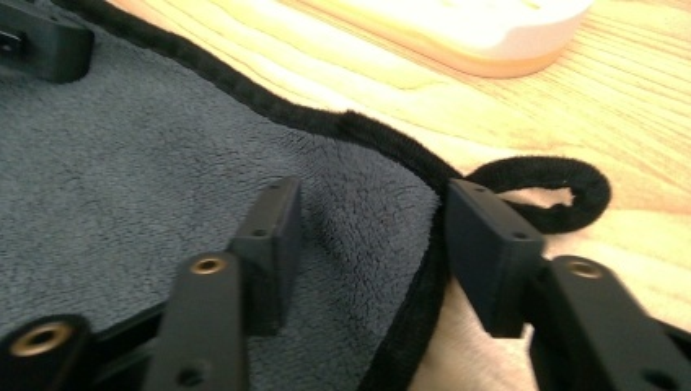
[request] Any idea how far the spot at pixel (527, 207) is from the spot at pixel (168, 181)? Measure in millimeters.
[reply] about 106mm
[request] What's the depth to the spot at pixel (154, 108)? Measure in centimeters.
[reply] about 12.3cm
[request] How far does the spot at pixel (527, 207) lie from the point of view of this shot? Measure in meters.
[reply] about 0.100m
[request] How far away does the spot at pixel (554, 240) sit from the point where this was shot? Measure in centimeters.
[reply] about 9.9cm
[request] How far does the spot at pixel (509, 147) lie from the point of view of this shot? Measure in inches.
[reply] about 5.0in
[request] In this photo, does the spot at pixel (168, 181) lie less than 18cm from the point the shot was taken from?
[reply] yes
